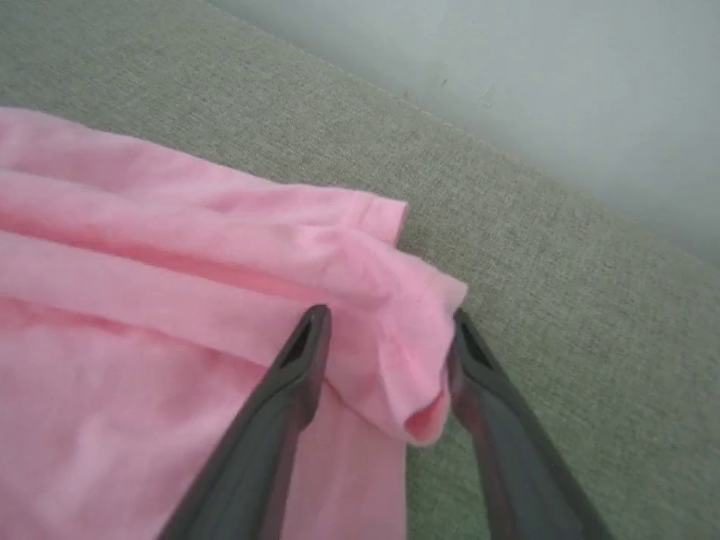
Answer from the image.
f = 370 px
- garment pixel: [94, 300]
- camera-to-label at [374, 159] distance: Not visible.
